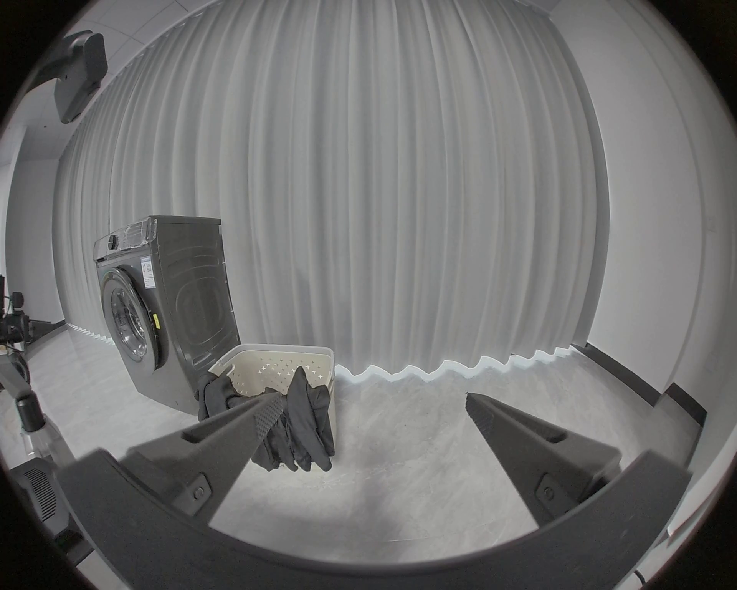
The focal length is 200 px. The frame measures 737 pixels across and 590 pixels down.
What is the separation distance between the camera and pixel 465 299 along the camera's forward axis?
929 mm

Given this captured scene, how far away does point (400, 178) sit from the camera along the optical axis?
74.2 cm

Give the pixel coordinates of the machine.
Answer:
[165,307]

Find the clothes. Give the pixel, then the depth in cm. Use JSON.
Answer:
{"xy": [294, 422], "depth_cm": 37.6}

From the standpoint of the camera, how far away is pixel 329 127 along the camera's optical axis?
0.703 m

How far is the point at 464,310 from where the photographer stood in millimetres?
946

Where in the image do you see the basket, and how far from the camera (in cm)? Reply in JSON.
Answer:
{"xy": [273, 368], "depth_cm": 67.4}

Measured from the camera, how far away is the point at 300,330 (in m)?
1.025

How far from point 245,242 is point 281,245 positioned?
0.662 ft

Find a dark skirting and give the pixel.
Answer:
(623, 376)

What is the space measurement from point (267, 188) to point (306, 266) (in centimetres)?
39.7

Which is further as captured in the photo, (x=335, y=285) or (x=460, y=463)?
(x=335, y=285)

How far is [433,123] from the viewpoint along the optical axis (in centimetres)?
68.3

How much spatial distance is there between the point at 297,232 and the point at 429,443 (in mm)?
1009

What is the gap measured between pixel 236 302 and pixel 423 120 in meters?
1.233

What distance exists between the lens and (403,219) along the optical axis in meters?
0.794

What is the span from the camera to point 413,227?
0.819 m

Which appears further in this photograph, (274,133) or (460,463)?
(274,133)

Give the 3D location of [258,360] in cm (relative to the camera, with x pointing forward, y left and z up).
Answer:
(66.5, 40.9, -24.2)

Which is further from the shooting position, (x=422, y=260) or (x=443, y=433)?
(x=422, y=260)

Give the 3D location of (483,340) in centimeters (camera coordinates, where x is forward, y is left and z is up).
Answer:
(95.3, -60.0, -23.7)
